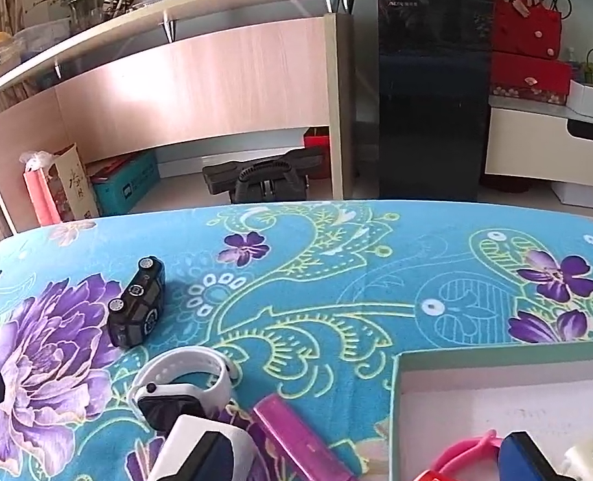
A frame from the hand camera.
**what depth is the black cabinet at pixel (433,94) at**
about 106.5 centimetres

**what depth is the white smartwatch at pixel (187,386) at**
about 18.8 centimetres

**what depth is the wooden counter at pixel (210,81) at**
about 134.2 centimetres

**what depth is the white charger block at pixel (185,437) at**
about 16.7 centimetres

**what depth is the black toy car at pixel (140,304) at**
about 25.8 centimetres

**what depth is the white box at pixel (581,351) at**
about 16.7 centimetres

